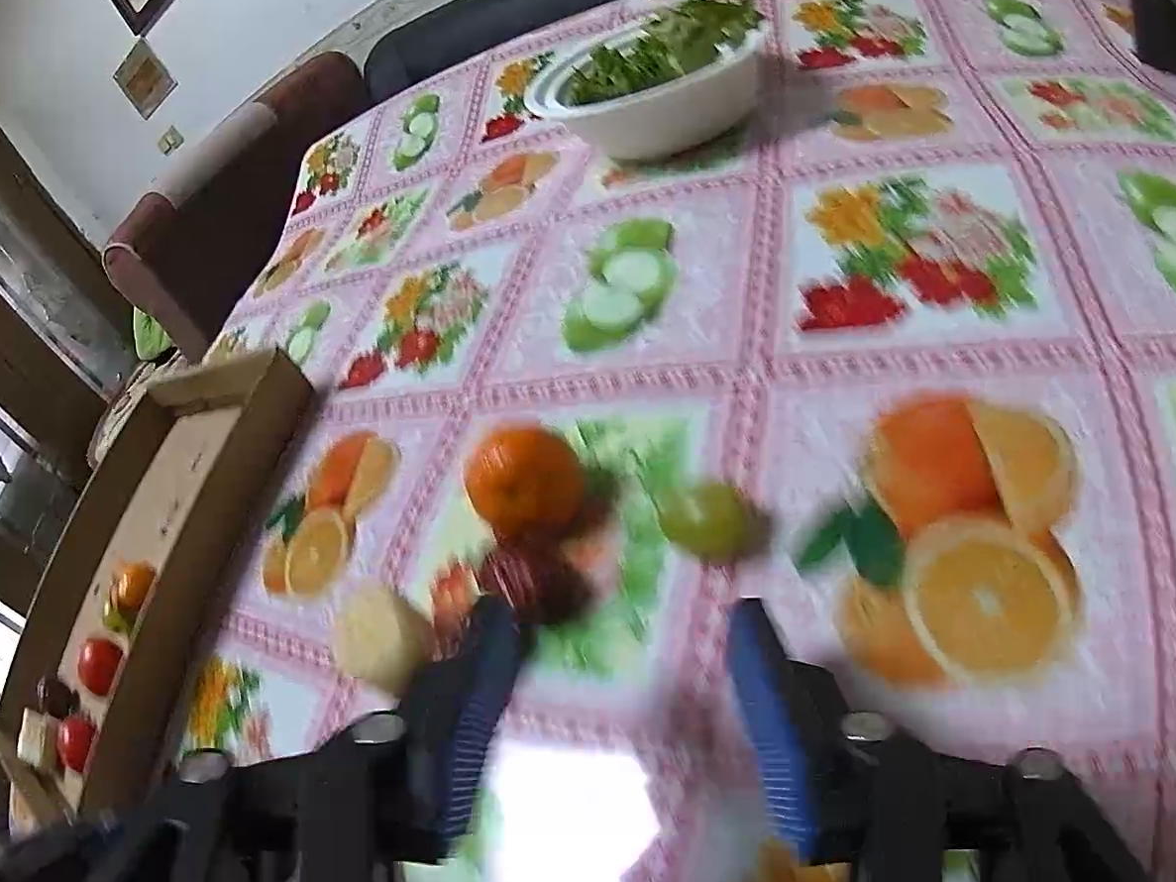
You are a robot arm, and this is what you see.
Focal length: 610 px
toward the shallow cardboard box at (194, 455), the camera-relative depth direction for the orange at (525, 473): farther
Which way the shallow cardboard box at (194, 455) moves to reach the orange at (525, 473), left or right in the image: right.
